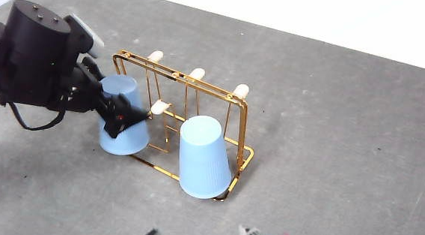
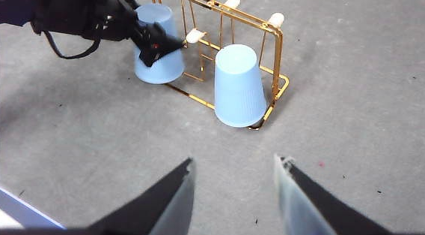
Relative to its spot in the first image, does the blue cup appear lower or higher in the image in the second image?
higher
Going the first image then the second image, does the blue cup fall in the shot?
no
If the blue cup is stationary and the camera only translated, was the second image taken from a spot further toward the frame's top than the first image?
no
